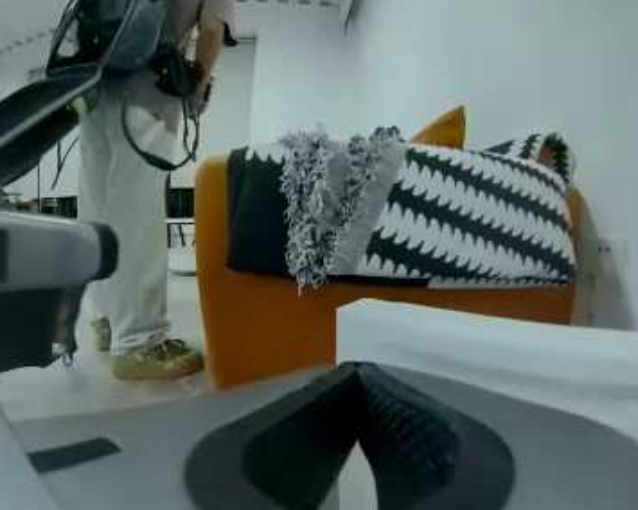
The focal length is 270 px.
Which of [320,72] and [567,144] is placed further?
[320,72]

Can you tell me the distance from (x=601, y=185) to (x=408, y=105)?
3.523 ft

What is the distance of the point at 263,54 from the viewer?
7.881ft

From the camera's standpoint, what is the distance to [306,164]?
0.298 metres

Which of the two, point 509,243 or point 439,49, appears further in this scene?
point 439,49

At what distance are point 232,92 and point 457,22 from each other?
2.441m

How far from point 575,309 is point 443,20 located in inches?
45.32

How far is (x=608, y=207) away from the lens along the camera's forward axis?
32.1cm

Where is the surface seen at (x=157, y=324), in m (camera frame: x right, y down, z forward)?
(-0.499, 0.216, 0.795)

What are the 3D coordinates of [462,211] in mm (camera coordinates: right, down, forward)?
(180, -54, 307)

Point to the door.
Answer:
[565, 351]

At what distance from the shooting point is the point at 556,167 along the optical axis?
423 mm

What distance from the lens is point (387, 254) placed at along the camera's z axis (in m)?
0.297

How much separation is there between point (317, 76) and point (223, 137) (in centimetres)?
112.3

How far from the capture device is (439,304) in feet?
1.181

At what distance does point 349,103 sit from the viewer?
2.400 m

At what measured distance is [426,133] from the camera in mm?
494

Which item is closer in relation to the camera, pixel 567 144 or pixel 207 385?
pixel 567 144
